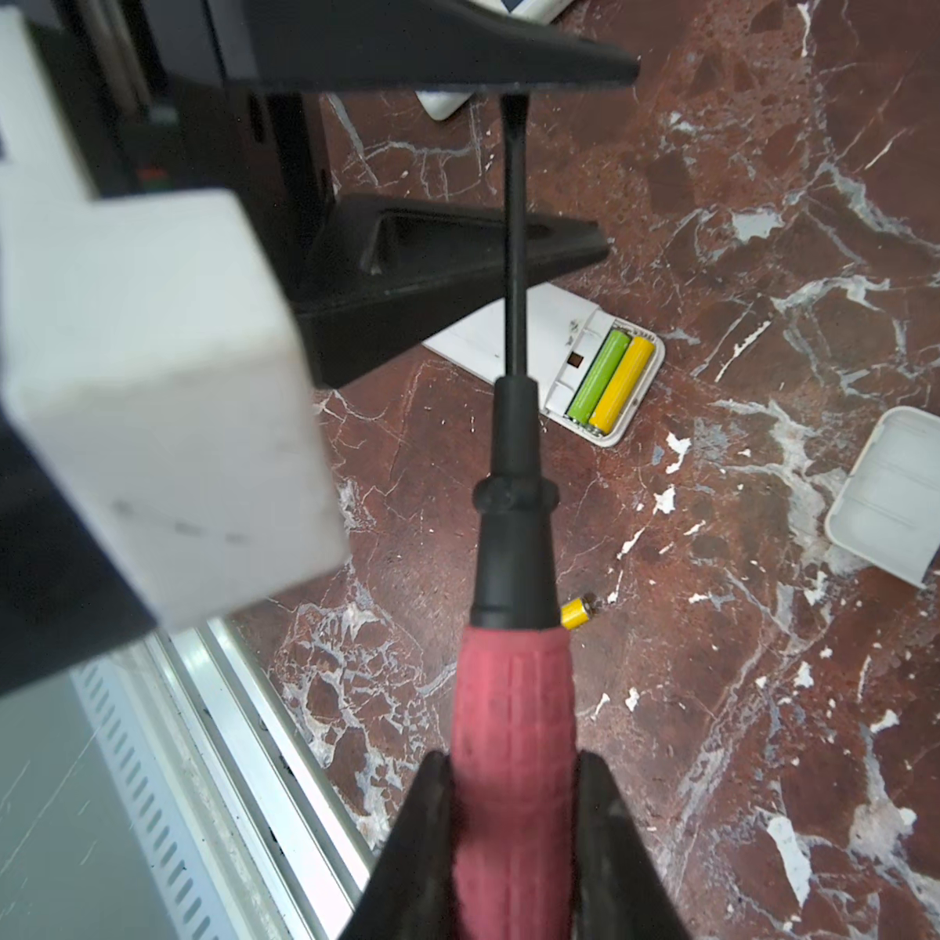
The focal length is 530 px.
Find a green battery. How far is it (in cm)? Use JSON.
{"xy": [612, 350], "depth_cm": 24.4}
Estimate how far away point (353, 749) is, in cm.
28.2
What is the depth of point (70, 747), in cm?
36.9
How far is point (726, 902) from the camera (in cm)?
20.4
